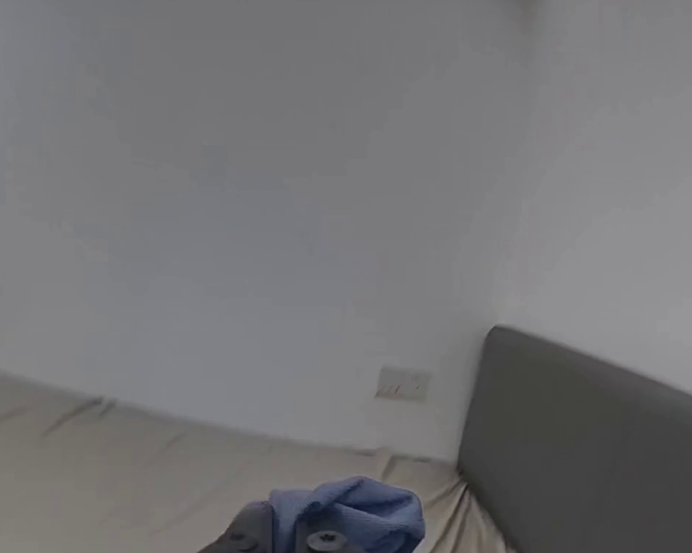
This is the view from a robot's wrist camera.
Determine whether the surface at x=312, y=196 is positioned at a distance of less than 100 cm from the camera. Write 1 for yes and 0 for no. 0
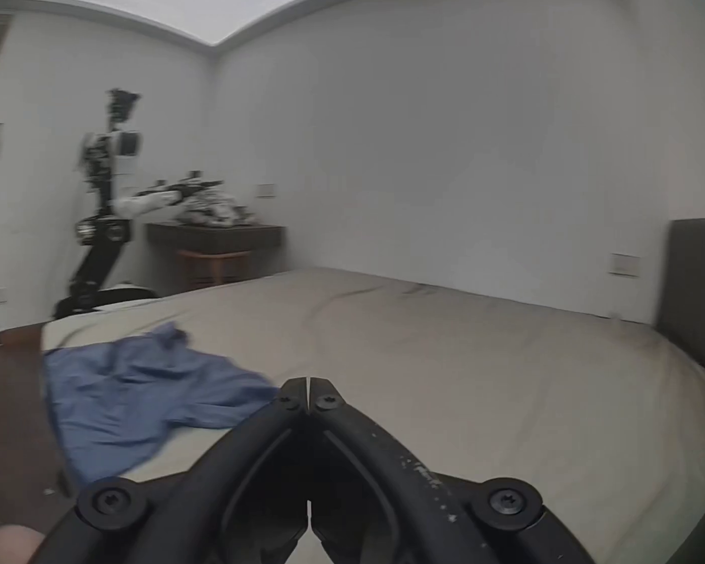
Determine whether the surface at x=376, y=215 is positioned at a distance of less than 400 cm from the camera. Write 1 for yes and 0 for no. 1
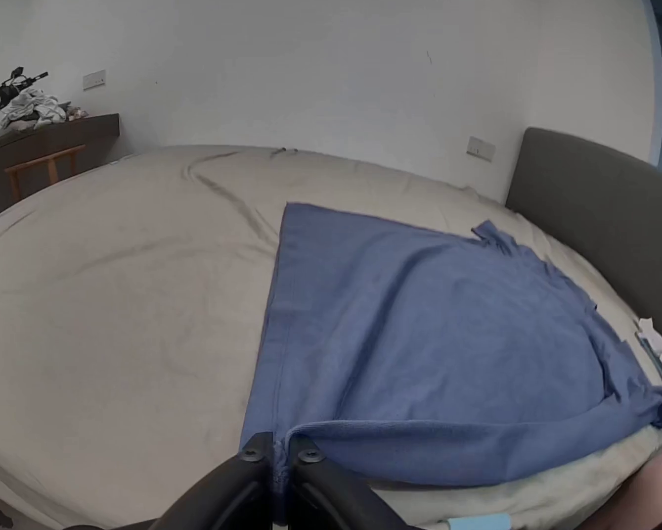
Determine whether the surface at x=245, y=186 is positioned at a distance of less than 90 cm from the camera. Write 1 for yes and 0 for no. 1
